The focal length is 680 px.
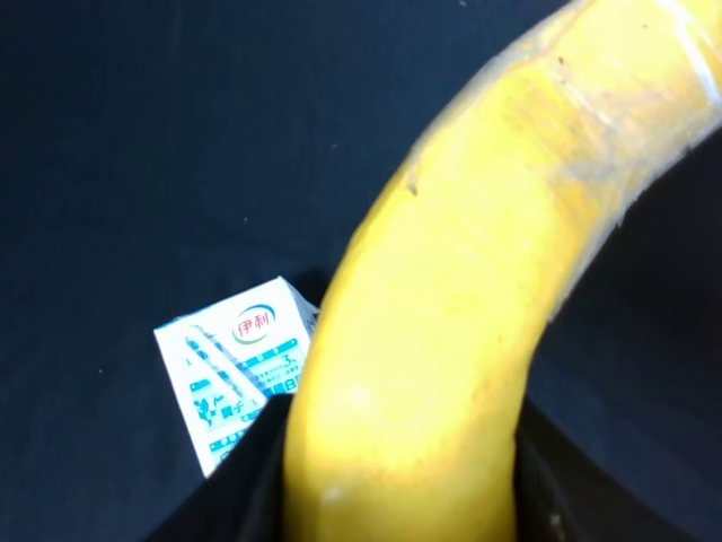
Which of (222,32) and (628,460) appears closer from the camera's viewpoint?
(628,460)

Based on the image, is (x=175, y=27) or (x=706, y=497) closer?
(x=706, y=497)

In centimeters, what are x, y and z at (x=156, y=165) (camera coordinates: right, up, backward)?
(-10.6, 5.3, -36.0)

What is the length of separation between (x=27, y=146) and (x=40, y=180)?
22mm

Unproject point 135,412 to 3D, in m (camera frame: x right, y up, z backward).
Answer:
(-0.107, -0.070, -0.331)

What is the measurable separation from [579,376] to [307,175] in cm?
16.4

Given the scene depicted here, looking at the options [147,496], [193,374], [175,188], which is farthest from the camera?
[175,188]

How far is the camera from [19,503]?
1.066ft

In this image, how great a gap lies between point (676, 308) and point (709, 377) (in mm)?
34

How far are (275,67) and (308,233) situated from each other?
96mm

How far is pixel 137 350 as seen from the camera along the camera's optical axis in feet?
1.108

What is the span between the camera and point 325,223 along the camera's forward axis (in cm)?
34.4

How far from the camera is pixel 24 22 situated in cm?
39.1

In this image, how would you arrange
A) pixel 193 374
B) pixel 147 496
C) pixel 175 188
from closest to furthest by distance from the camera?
pixel 193 374 → pixel 147 496 → pixel 175 188

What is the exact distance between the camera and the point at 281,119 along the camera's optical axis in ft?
1.184

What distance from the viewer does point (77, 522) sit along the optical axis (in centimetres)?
32.1

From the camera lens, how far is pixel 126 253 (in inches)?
13.76

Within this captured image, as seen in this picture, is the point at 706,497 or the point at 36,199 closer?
the point at 706,497

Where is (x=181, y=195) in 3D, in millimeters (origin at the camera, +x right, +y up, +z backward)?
(-92, 37, -354)

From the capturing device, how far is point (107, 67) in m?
0.377

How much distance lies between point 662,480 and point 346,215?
189mm

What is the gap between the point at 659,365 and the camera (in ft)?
1.042

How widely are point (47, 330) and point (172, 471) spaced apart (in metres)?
0.095
